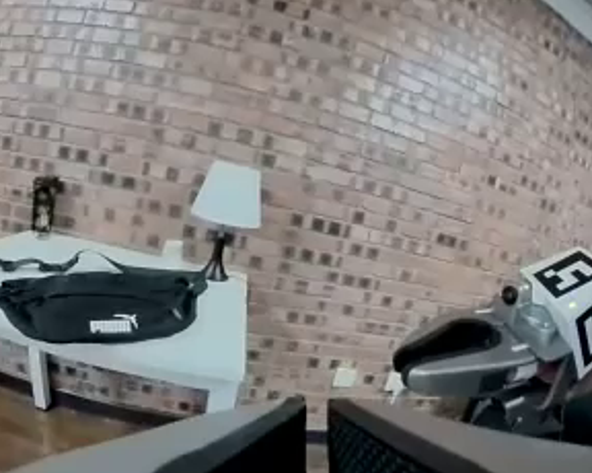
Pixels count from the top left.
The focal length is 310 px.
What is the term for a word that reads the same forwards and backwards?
Such a word is called a palindrome.
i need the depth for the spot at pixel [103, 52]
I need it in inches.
35.3
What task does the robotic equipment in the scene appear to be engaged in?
Possibly handling items on a table
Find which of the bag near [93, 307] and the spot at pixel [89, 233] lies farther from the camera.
spot at pixel [89, 233]
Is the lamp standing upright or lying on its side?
Standing upright
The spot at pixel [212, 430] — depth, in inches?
3.2
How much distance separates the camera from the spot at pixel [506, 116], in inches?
45.7
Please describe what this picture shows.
A black bag and a lamp with a white shade rest on a white table against a brick wall, with grey robotic equipment at the right and dark gripper jaws along the bottom edge.
